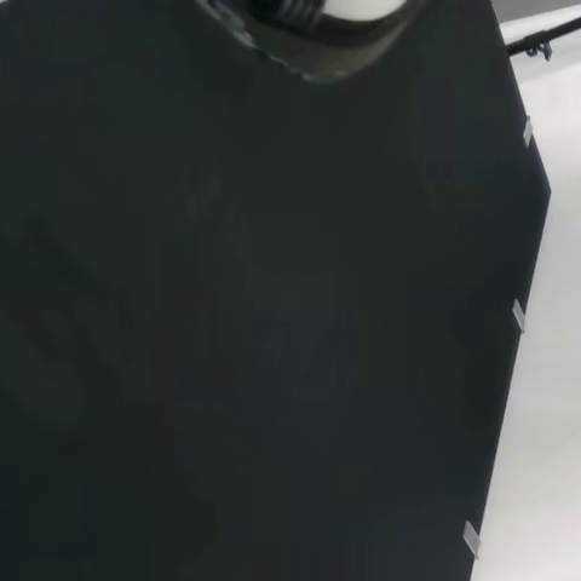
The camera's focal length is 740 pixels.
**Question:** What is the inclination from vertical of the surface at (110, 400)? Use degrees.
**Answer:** 90

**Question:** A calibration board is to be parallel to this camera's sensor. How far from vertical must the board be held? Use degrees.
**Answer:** 36

